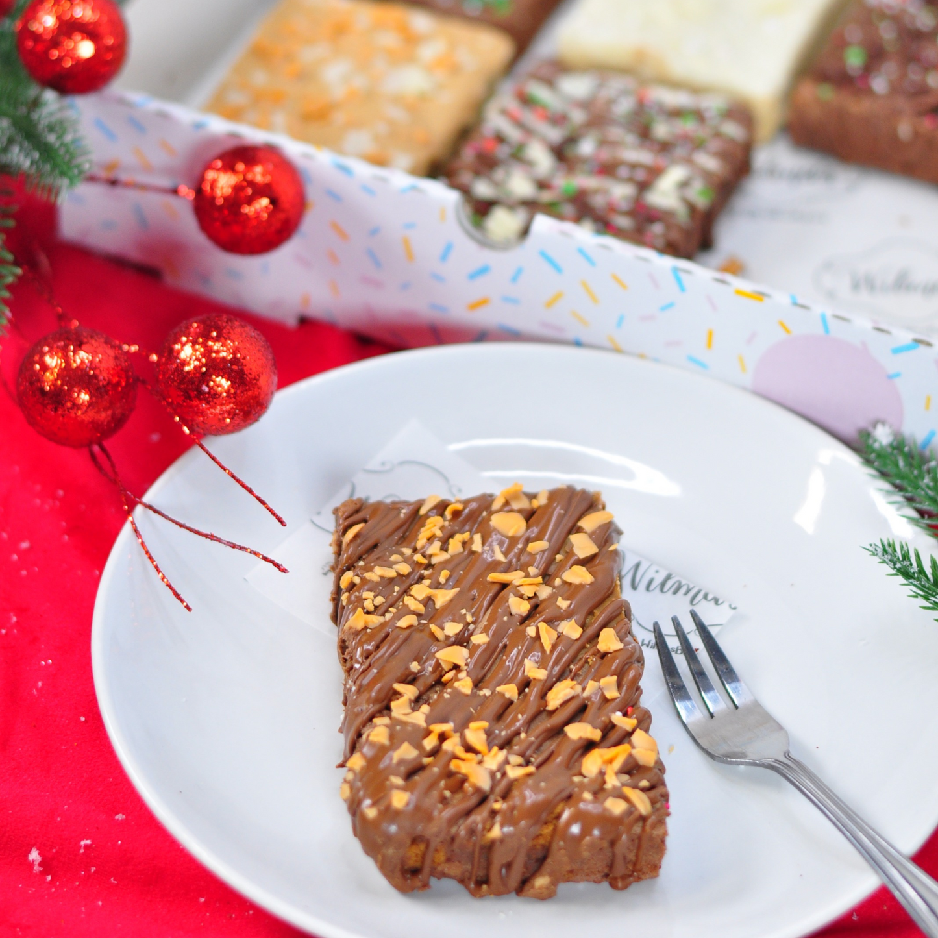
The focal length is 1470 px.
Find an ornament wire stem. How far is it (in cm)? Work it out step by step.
Pixel: (165, 516)
Endpoints: (88, 450), (287, 572)
Size in the image = sqrt((287 - 88)^2 + (572 - 450)^2) = 233 px
Real size ≈ 5.3 cm
Depth = focal length * real size / size in the image = 1470 * 5.3 / 233 = 33.4 cm
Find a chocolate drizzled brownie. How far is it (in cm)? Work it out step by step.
Pixel: (493, 693)
Endpoints: (437, 496), (547, 896)
Size in the image = sqrt((547 - 437)^2 + (896 - 496)^2) = 415 px
Real size ≈ 8.4 cm
Depth = focal length * real size / size in the image = 1470 * 8.4 / 415 = 29.8 cm
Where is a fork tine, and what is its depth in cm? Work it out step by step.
Pixel: (721, 664)
Endpoints: (691, 609), (743, 702)
Size in the image = sqrt((743 - 691)^2 + (702 - 609)^2) = 107 px
Real size ≈ 2.3 cm
Depth = focal length * real size / size in the image = 1470 * 2.3 / 107 = 31.6 cm
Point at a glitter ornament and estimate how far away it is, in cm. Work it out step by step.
Pixel: (216, 374)
Endpoints: (191, 319), (241, 429)
Size in the image = sqrt((241 - 191)^2 + (429 - 319)^2) = 121 px
Real size ≈ 2.7 cm
Depth = focal length * real size / size in the image = 1470 * 2.7 / 121 = 32.8 cm
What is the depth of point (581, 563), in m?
0.32
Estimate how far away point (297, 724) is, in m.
0.31
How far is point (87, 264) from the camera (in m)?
0.41
